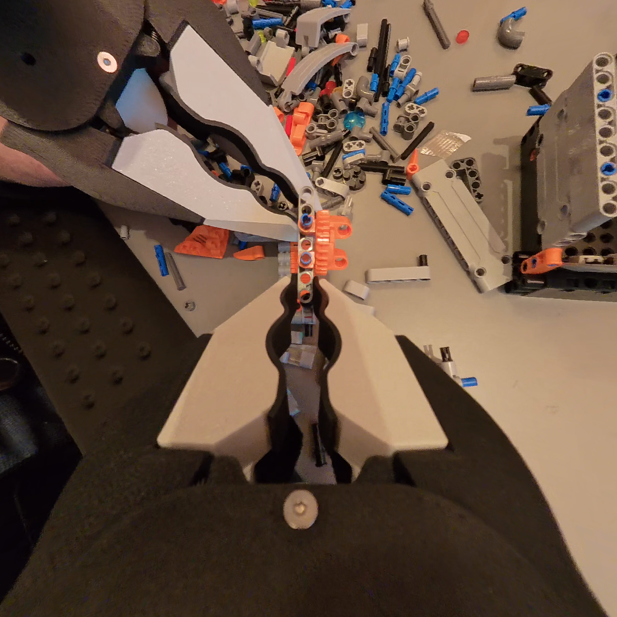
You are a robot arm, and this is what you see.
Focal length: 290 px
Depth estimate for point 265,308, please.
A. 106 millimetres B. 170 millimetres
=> A
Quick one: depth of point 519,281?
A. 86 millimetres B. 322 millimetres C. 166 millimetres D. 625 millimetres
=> C
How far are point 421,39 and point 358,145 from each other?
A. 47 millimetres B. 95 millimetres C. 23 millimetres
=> B
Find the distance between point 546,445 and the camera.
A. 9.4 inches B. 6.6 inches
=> B
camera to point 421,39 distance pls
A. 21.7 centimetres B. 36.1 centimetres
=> A
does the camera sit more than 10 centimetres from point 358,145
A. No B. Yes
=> B
